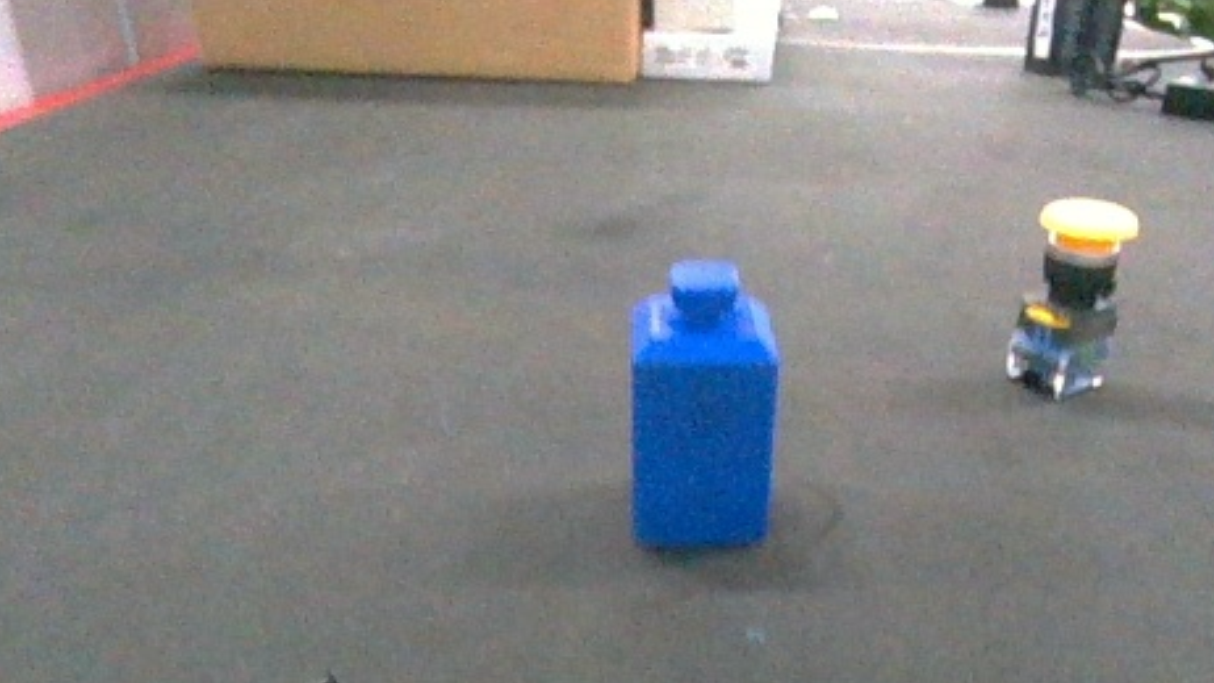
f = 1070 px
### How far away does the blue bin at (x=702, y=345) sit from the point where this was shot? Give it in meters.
0.335 meters.

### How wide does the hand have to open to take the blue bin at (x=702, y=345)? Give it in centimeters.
4.5 centimeters.

